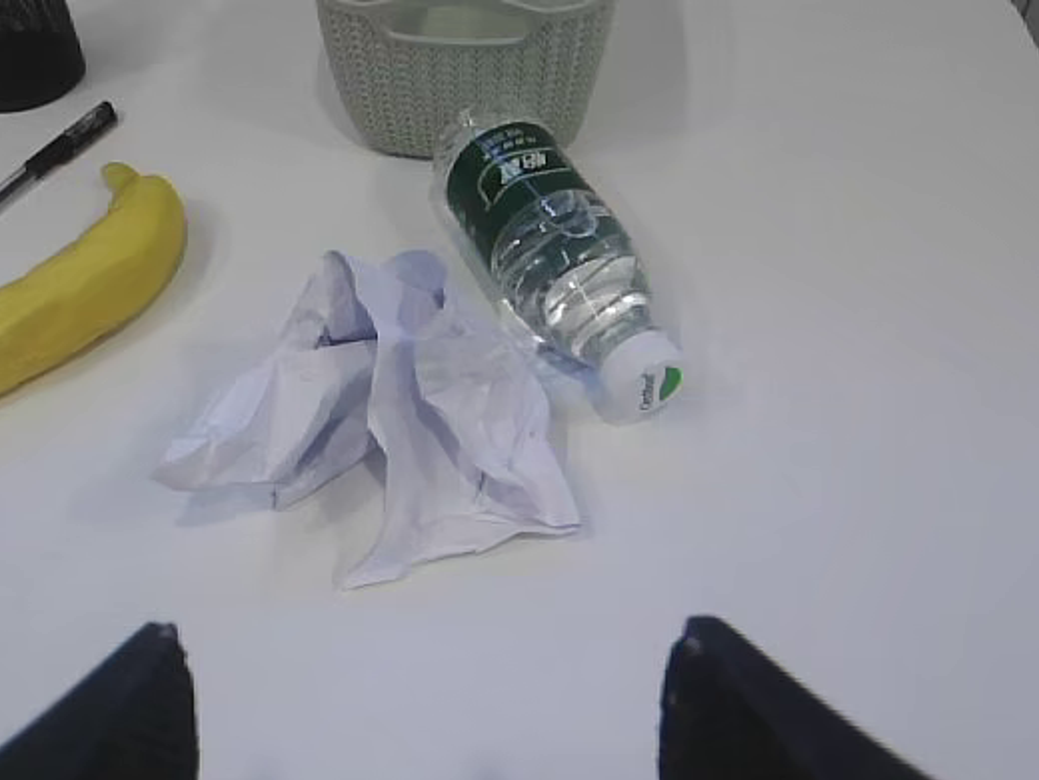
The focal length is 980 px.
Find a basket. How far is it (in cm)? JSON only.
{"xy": [412, 61], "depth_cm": 47.5}
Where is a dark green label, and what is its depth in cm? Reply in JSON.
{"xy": [514, 165], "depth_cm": 43.8}
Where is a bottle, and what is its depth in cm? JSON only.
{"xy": [558, 255], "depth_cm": 41.5}
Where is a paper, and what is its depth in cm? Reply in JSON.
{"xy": [384, 365], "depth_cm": 35.8}
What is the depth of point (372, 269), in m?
0.363
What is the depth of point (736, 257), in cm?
48.1
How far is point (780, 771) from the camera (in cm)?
8.5
